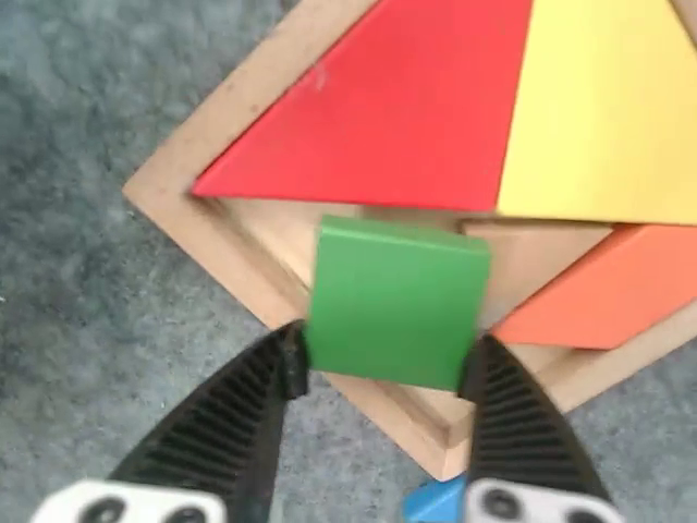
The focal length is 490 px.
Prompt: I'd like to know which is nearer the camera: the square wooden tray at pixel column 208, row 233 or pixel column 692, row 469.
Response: Going with the square wooden tray at pixel column 208, row 233.

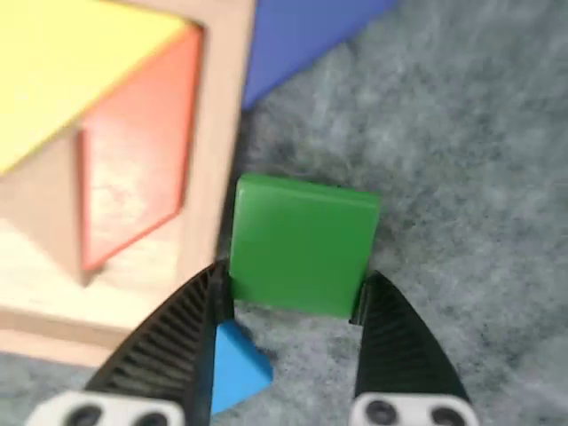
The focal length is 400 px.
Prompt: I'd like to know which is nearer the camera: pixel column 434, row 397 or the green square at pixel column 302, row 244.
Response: Going with pixel column 434, row 397.

